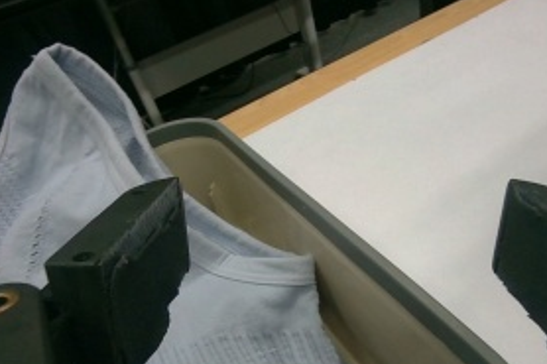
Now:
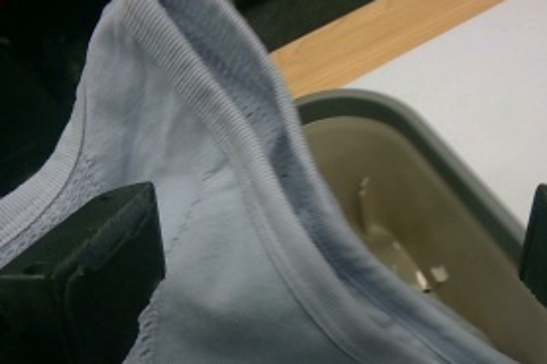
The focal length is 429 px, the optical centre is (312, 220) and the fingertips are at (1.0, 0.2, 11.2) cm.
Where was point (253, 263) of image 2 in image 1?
[108, 195]
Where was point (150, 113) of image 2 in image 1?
[51, 129]
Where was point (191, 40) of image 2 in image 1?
[78, 86]
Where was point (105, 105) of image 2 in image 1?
[21, 123]
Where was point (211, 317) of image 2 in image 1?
[77, 222]
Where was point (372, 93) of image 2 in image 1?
[203, 118]
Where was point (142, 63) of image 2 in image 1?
[46, 99]
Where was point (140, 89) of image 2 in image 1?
[45, 114]
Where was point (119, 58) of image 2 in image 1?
[31, 96]
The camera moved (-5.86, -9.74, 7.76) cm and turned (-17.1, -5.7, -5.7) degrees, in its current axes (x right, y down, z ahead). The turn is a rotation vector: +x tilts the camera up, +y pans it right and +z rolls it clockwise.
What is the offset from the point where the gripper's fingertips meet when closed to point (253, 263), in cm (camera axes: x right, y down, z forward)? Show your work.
Match in image 1: (108, 195)
Lens distortion: small
Without the rotation = (108, 195) rotated by (17.1, 5.7, 5.7) degrees = (156, 45)
Shift in y = 45 − 263 = -218 px
Pixels from centre = 45 − 220 = -175 px
Depth = (focal length × move down − pixels from centre × move ahead) ÷ shift = (429 × (-9.74) − (-175) × 7.76) ÷ (-218) = (-4178.46 − (-1358)) ÷ (-218) = -2820.46 ÷ (-218) = 12.9 cm
Right of the camera = (x − centre x) × depth ÷ focal length = (253 − 312) × 12.9 ÷ 429 = -1.8 cm
Down from the camera = (y − centre y) × depth ÷ focal length = (263 − 220) × 12.9 ÷ 429 = 1.3 cm
From the fingertips = (right, down, depth) − fingertips = (-1.8, 1.3, 12.9) − (1.0, 0.2, 11.2) = (-2.8, 1.1, 1.7) cm
Between the fingers? maybe
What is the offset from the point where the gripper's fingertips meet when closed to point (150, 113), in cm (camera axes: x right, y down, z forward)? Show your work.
Match in image 1: (51, 129)
Lens distortion: small
Without the rotation = (51, 129) rotated by (17.1, 5.7, 5.7) degrees = (96, -35)
Shift in y = -35 − 113 = -148 px
Pixels from centre = -35 − 220 = -255 px
Depth = (focal length × move down − pixels from centre × move ahead) ÷ shift = (429 × (-9.74) − (-255) × 7.76) ÷ (-148) = (-4178.46 − (-1978.8)) ÷ (-148) = -2199.66 ÷ (-148) = 14.9 cm
Right of the camera = (x − centre x) × depth ÷ focal length = (150 − 312) × 14.9 ÷ 429 = -5.6 cm
Down from the camera = (y − centre y) × depth ÷ focal length = (113 − 220) × 14.9 ÷ 429 = -3.7 cm
From the fingertips = (right, down, depth) − fingertips = (-5.6, -3.7, 14.9) − (1.0, 0.2, 11.2) = (-6.6, -3.9, 3.7) cm
Between the fingers? no
